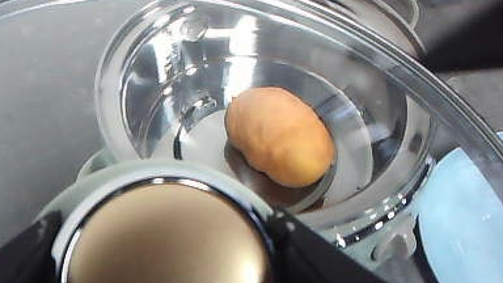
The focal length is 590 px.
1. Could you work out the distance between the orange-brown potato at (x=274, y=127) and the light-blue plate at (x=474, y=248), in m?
0.194 m
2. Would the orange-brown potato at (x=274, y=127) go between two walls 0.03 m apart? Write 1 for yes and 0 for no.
0
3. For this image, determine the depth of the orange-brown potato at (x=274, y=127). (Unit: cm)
44.1 cm
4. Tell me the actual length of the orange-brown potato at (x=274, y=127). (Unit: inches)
3.5 in
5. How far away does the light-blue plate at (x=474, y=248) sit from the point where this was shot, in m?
0.474 m
